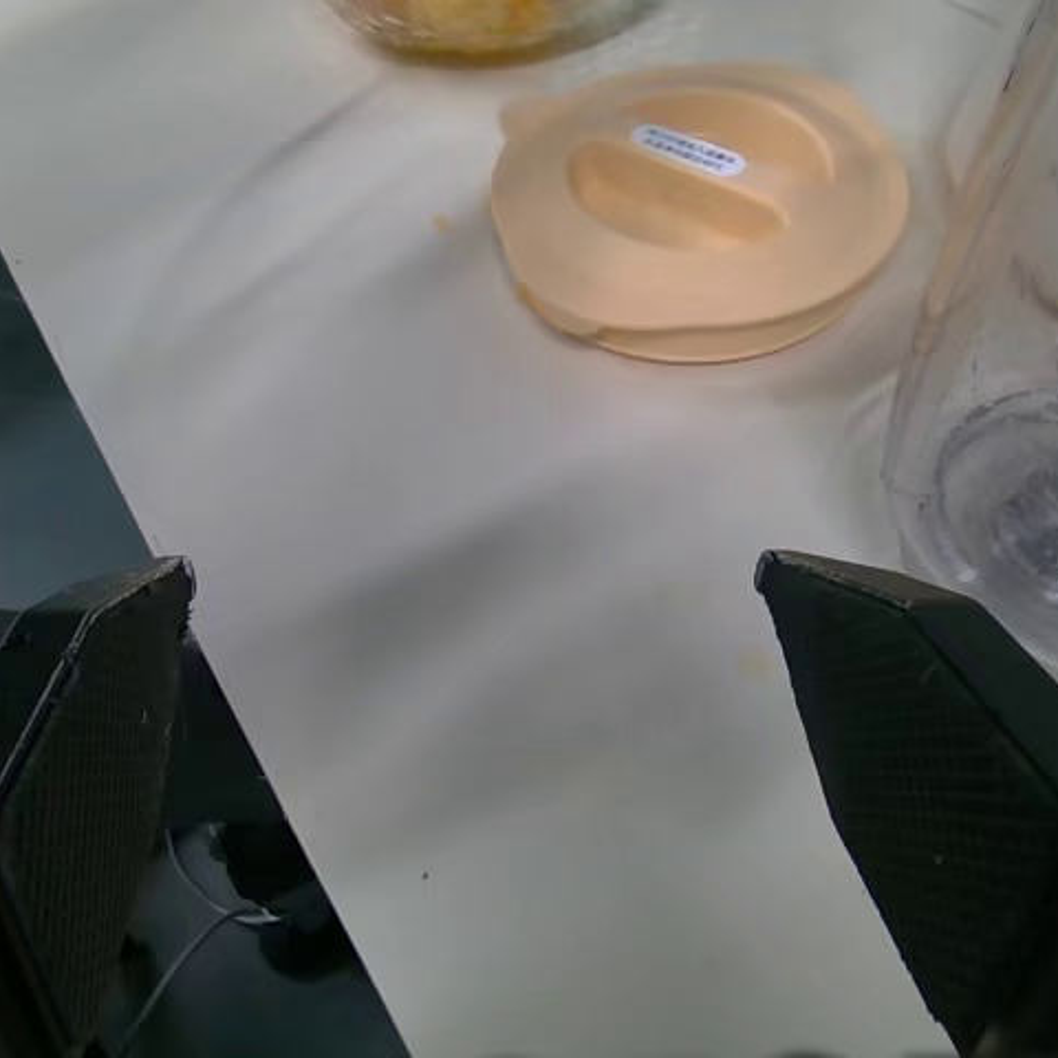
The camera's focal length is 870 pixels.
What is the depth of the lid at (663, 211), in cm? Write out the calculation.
True size ≈ 12.8 cm
Edge pixels: (494, 211), (907, 211)
Size in pixels = 907 - 494 = 413 px
Depth = focal length · true size / size in pixels = 870 · 12.8 / 413 = 27.0 cm
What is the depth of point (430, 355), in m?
0.281
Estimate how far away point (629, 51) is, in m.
0.363
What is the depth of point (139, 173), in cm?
36.0
